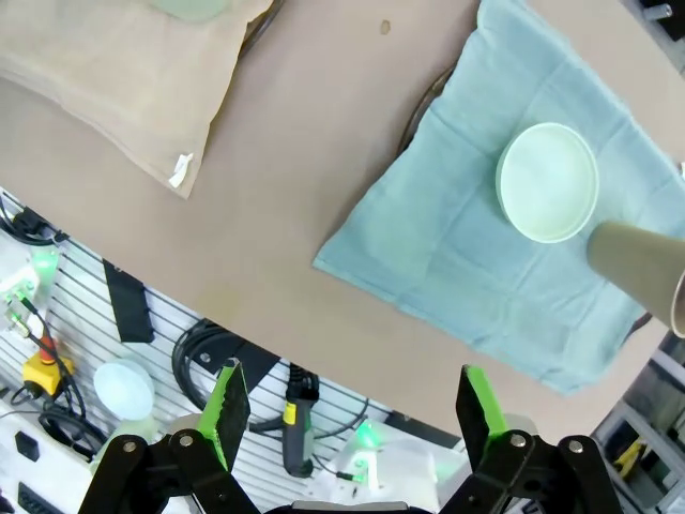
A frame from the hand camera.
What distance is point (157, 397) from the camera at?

Around 0.603 m.

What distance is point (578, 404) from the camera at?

Around 0.482 m.

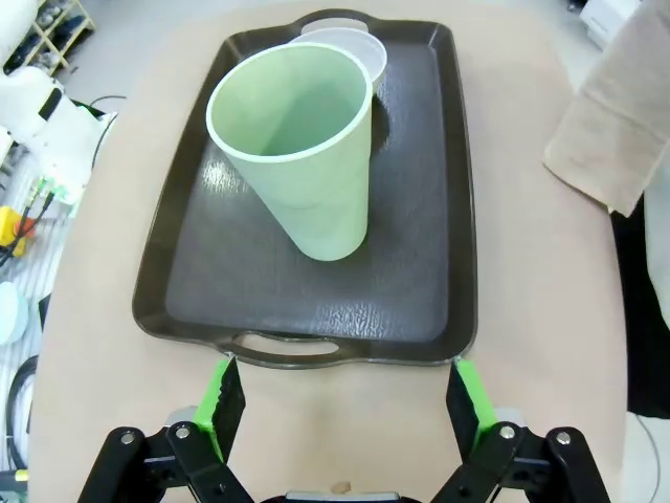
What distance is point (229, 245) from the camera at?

Around 0.332 m.

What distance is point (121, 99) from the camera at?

Around 1.739 m.

